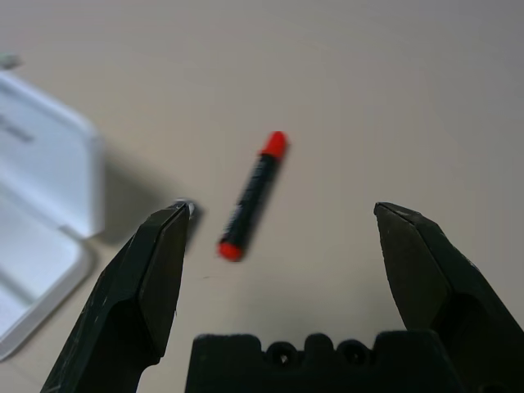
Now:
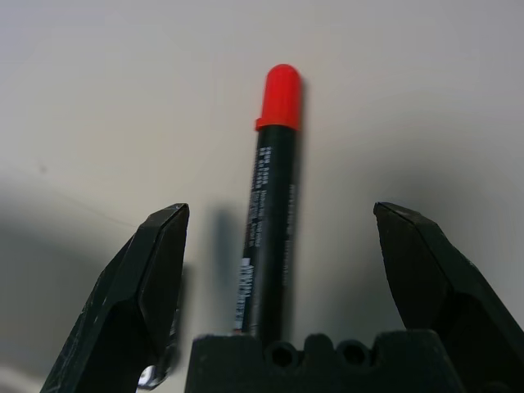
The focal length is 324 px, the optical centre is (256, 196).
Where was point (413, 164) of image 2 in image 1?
[333, 194]
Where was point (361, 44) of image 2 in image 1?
[324, 138]
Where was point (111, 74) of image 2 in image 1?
[197, 116]
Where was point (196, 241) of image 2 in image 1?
[216, 198]
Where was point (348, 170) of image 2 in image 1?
[301, 188]
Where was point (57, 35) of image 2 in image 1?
[175, 93]
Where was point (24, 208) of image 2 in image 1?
[132, 161]
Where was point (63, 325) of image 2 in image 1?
[135, 217]
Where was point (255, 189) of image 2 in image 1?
[254, 178]
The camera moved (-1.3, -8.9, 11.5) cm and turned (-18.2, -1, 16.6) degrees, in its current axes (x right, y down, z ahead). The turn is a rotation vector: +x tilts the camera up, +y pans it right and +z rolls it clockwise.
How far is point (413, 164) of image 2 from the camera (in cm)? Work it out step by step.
Match in image 1: (333, 194)
Lens distortion: small
Corrected for the turn = (333, 194) rotated by (18.2, 1, -16.6) degrees = (325, 63)
Disparity in y = 63 - 164 = -101 px
Pixels from centre = 63 - 196 = -133 px
Depth = (focal length * move down - pixels from centre * move ahead) / disparity = (324 * (-8.9) - (-133) * 11.5) / (-101) = (-2883.6 - (-1529.5)) / (-101) = -1354.1 / (-101) = 13.4 cm
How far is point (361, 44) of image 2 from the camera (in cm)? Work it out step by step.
Match in image 1: (324, 138)
Lens distortion: small
Corrected for the turn = (324, 138) rotated by (18.2, 1, -16.6) degrees = (301, 1)
Disparity in x = 301 - 361 = -60 px
Pixels from centre = 301 - 256 = 45 px
Depth = (focal length * move right - pixels from centre * move ahead) / disparity = (324 * (-1.3) - 45 * 11.5) / (-60) = (-421.2 - 517.5) / (-60) = -938.7 / (-60) = 15.6 cm
